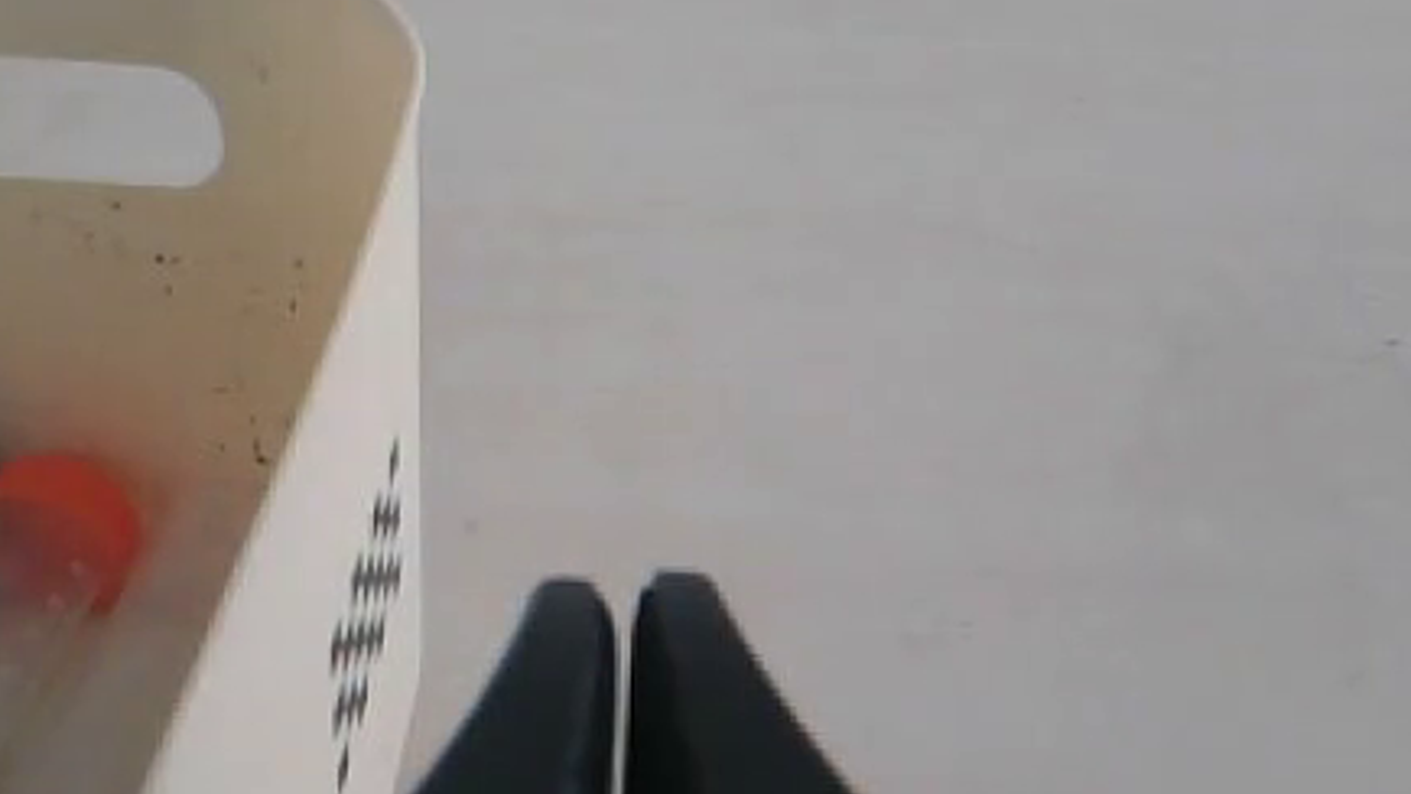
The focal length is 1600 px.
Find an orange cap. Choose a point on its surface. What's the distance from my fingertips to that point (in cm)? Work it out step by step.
Where the fingertips would meet: pixel (627, 690), depth ≈ 12.0 cm
Orange cap: pixel (50, 525), depth ≈ 33.6 cm
Forward = object depth - fingertip depth = 33.6 - 12.0 = 21.6 cm
Right of the fingertips ≈ -12.1 cm
Down from the fingertips ≈ 2.3 cm
Straight-line distance = sqrt(forward^2 + right^2 + down^2) = sqrt(21.6^2 + (-12.1)^2 + 2.3^2) = 24.9 cm
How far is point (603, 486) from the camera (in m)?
0.386
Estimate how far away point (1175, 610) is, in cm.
35.8
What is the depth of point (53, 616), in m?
0.334
